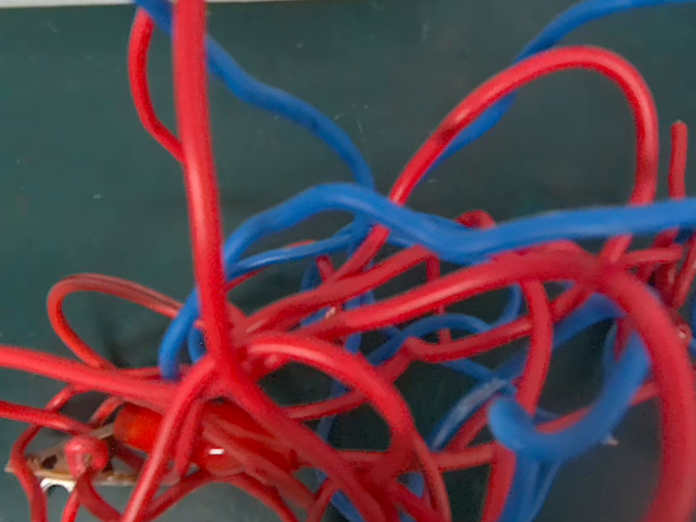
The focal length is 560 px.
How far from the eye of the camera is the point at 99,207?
14.5 cm

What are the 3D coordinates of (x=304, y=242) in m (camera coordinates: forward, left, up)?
(0.137, 0.011, 0.004)

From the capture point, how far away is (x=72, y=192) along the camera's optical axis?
0.146 metres

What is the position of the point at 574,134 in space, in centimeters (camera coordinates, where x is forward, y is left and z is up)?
(14.0, -5.6, 3.0)

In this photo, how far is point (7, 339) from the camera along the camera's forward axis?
14.2 centimetres

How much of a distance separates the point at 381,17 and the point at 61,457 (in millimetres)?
129

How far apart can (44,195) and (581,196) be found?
138 mm

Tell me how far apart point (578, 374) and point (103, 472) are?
110 millimetres

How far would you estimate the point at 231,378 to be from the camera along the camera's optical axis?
3.07 inches

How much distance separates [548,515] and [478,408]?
0.095 feet

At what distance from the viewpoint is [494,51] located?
0.143 metres

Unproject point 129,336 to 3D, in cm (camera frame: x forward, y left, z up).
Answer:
(14.0, 5.5, -1.8)

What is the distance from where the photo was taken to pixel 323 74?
0.478 ft

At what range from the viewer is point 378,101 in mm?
144

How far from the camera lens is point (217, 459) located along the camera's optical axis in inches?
4.80

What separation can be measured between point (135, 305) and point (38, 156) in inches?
1.88

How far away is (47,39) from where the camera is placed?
0.497 feet
